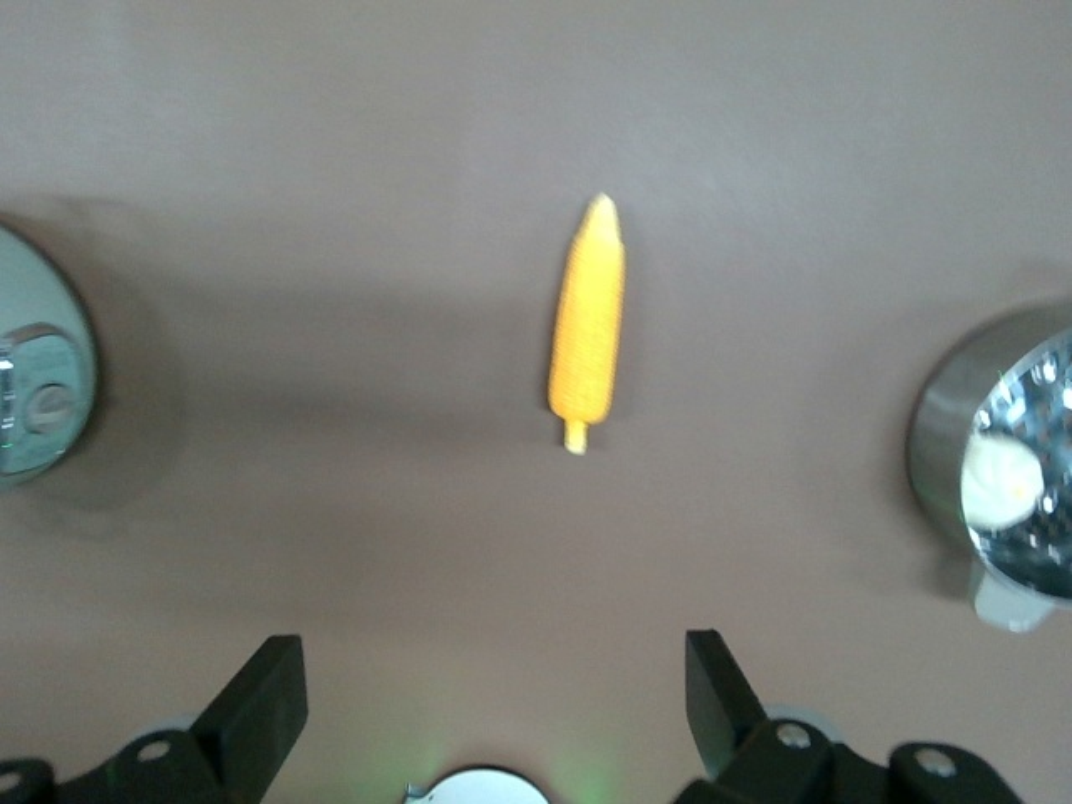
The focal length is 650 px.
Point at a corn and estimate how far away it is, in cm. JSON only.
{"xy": [590, 322], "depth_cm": 51.7}
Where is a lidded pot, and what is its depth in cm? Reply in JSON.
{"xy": [42, 384], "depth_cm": 49.5}
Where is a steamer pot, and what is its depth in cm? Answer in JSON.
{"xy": [957, 412], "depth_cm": 50.7}
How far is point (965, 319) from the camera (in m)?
0.538
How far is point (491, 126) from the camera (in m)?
0.517
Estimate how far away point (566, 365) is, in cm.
53.0
